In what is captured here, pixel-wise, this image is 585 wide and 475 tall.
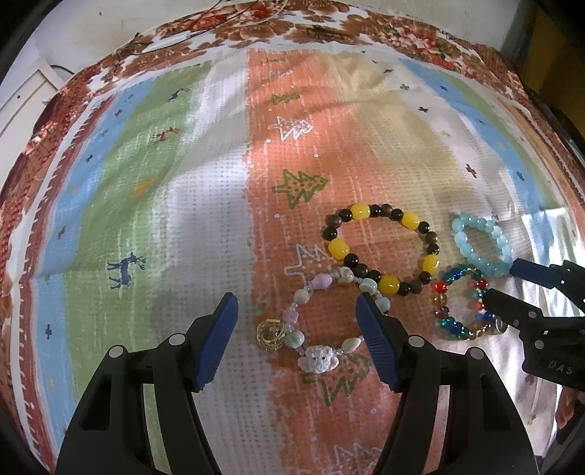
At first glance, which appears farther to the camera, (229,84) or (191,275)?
(229,84)

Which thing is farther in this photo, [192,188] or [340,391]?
[192,188]

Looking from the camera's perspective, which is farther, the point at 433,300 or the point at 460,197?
the point at 460,197

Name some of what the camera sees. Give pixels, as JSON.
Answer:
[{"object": "pastel charm bracelet", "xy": [329, 318]}, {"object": "yellow-and-dark bead bracelet", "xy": [380, 249]}]

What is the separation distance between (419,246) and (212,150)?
194mm

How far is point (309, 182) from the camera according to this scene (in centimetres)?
17.2

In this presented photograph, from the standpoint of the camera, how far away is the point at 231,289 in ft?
0.443

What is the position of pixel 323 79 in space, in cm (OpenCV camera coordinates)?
(3.7, -22.4, 25.0)

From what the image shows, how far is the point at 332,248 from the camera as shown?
0.146 metres

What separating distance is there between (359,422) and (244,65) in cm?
43.4

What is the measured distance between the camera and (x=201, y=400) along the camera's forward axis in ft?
0.332

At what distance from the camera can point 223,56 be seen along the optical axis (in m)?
0.297

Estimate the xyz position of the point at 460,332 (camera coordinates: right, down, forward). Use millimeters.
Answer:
(117, 65, 119)

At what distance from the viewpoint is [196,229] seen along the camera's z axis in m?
0.151

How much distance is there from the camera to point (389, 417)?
0.099 meters

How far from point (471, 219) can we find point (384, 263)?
10.4 centimetres

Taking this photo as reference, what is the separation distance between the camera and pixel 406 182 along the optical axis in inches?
6.80

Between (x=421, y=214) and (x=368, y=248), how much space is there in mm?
57
